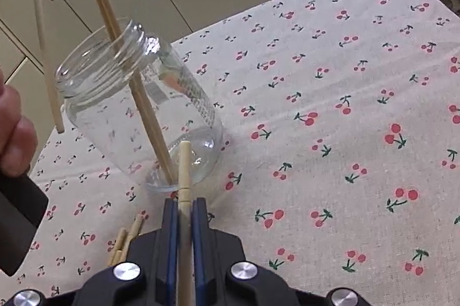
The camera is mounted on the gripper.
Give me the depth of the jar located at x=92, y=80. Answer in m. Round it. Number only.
0.18
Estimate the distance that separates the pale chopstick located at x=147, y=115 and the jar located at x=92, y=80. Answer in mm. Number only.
38
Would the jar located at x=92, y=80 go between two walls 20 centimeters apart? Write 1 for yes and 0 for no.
1
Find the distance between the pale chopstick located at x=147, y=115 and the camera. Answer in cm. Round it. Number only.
19
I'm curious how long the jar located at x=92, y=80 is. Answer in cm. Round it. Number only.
13
